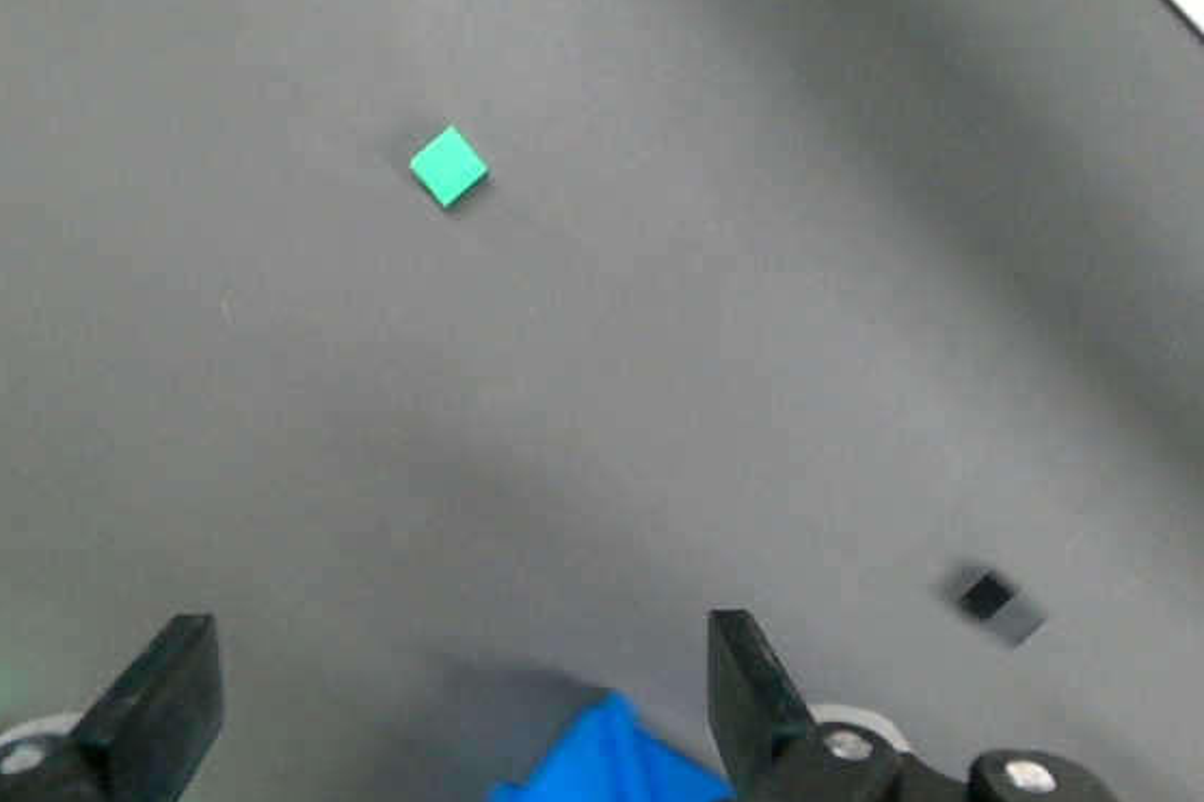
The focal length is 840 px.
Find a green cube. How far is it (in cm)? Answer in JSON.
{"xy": [448, 165], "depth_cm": 53.9}
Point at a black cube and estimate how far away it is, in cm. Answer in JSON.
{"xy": [988, 599], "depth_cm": 63.0}
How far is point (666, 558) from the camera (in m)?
0.626
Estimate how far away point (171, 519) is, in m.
0.613
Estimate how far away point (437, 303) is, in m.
0.581
